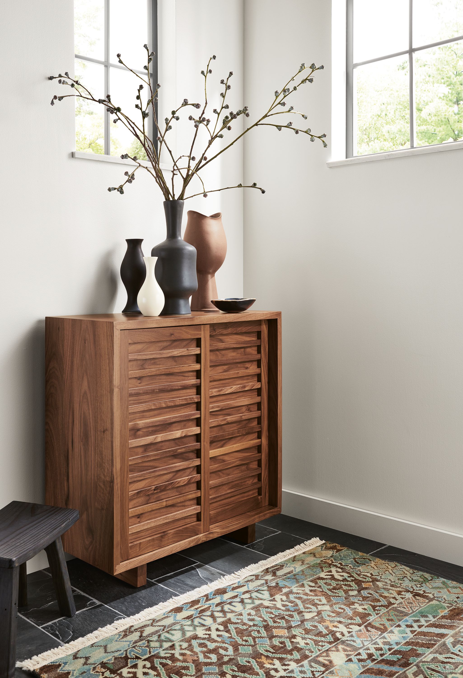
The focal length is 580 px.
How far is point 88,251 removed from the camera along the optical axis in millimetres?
2396

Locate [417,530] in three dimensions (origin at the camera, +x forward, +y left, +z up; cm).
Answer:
(244, -79, -81)

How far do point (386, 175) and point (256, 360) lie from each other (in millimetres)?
973

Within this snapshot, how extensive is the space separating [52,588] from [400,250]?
1923 millimetres

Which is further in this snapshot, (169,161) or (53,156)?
(169,161)

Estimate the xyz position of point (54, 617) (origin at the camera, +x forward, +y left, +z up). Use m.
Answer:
(1.92, 0.59, -0.92)

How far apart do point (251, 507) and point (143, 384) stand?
32.5 inches

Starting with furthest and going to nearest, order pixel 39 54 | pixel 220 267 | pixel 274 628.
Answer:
1. pixel 220 267
2. pixel 39 54
3. pixel 274 628

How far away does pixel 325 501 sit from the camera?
9.12 feet

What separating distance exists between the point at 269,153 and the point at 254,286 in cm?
69

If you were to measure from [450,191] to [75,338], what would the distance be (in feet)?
5.13

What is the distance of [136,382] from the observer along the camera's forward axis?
6.66ft

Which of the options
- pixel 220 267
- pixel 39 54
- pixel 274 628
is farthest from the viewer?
pixel 220 267

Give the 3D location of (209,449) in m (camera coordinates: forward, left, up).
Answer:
(2.30, 0.09, -0.44)

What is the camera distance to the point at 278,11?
288 cm

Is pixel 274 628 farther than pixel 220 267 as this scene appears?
No

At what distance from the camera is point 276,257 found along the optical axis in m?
2.96

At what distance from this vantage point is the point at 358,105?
2.76m

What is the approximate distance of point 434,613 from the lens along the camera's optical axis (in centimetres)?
193

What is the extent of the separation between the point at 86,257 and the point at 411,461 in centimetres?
162

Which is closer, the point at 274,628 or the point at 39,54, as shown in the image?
the point at 274,628

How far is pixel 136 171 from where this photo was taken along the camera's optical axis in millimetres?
2566

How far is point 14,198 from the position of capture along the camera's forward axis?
7.04 ft
